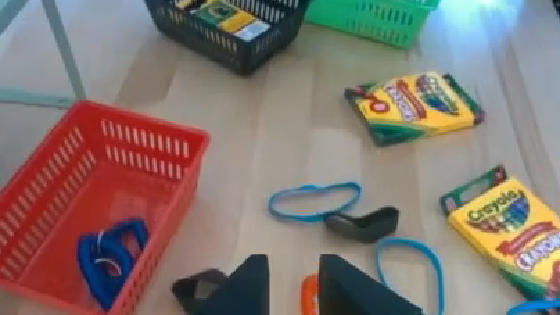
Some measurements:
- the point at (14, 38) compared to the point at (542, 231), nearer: the point at (542, 231)
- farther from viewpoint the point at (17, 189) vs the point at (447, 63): the point at (447, 63)
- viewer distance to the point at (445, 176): 38.9 centimetres
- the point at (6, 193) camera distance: 28.2 centimetres
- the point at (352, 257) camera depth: 33.2 centimetres
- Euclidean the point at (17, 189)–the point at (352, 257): 24.1 centimetres
